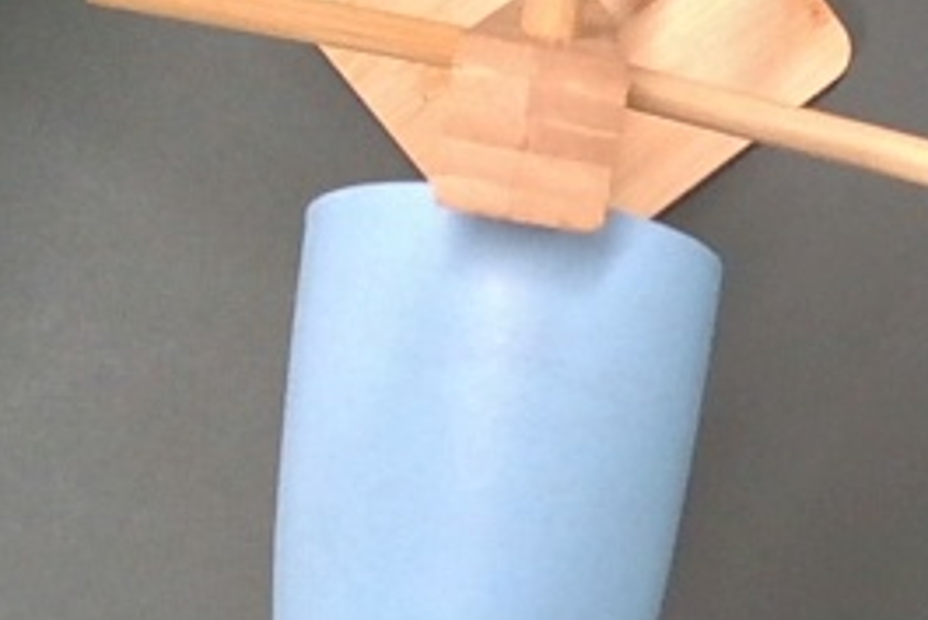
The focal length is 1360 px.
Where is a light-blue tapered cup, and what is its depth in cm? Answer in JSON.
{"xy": [492, 380], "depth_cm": 22.0}
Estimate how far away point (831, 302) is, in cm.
55.5
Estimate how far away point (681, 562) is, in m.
0.584
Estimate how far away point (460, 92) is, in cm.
19.2
